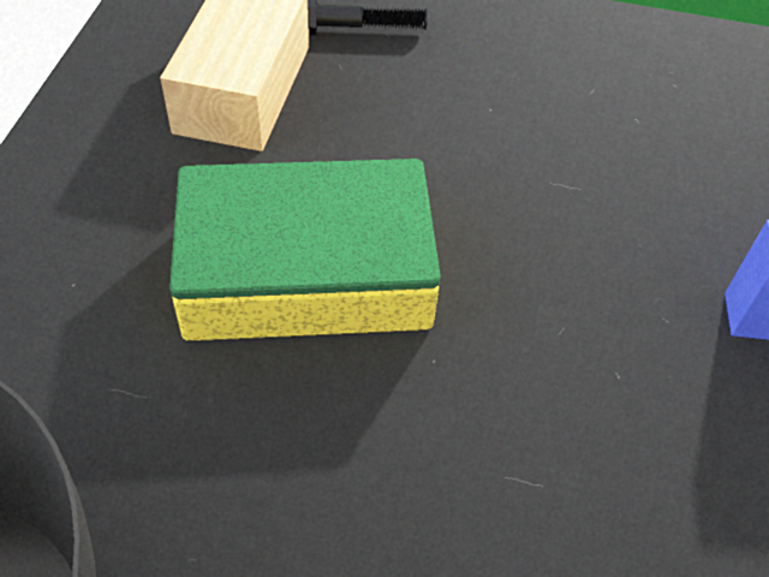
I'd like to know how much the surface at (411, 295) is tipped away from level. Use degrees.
88
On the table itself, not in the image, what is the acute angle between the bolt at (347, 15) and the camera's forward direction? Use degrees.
87
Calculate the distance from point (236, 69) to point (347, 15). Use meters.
0.094
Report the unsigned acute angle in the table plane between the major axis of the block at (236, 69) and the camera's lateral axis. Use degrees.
77
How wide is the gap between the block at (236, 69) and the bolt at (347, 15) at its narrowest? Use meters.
0.005
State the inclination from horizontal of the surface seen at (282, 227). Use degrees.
0
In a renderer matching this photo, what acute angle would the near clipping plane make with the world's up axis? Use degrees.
53
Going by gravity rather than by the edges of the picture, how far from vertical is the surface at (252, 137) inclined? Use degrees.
0
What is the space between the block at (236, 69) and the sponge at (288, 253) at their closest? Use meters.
0.043
